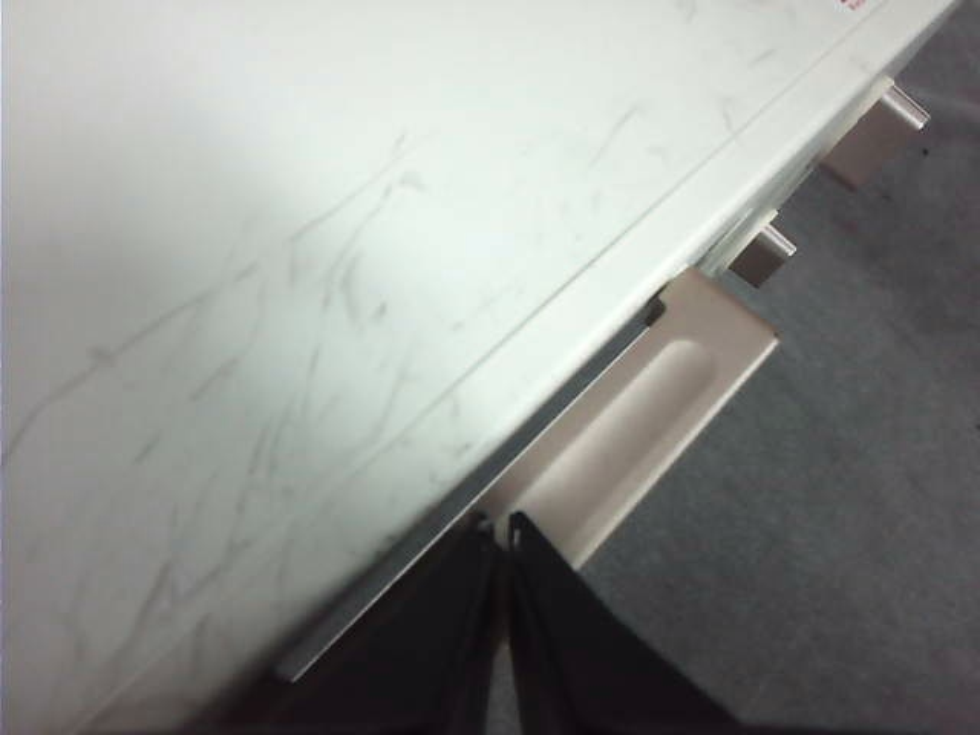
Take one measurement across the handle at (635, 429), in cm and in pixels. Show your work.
Physical span ≈ 2.2 cm
Endpoints: (589, 389), (672, 462)
Span in the image = √((672 − 589)² + (462 − 389)²) = 111 px
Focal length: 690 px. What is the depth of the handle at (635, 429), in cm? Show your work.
Depth = focal length × physical span ÷ span in the image = 690 × 2.2 ÷ 111 = 13.7 cm
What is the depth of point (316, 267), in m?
0.131
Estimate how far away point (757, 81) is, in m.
0.164
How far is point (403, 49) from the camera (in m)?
0.154
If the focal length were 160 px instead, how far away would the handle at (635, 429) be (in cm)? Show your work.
Depth = focal length × physical span ÷ span in the image = 160 × 2.2 ÷ 111 = 3.2 cm
